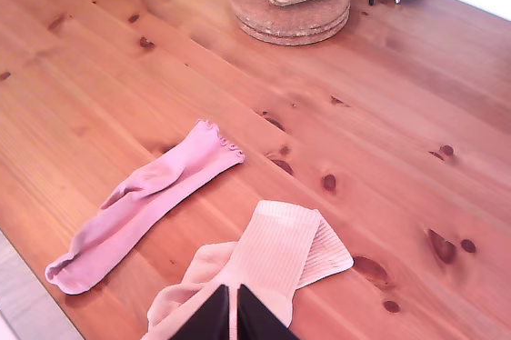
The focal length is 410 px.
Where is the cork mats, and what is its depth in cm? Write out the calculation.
Position in the image: (292, 17)
Endpoints: (237, 18), (347, 18)
Size in the image = 347 - 237 = 110 px
Real size ≈ 16.5 cm
Depth = focal length * real size / size in the image = 410 * 16.5 / 110 = 61.5 cm
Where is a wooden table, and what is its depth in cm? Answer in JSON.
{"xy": [65, 92], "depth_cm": 55.9}
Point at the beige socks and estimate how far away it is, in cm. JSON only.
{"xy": [270, 255], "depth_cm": 39.5}
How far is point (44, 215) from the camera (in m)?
0.444
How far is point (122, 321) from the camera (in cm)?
37.6
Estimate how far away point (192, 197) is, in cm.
45.3
